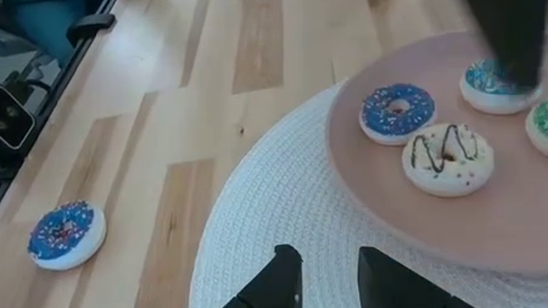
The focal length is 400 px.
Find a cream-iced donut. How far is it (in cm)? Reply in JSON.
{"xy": [446, 154], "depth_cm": 22.8}
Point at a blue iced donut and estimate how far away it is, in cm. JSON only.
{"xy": [397, 110], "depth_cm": 25.7}
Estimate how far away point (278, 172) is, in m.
0.268
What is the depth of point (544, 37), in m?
0.142
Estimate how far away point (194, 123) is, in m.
0.324
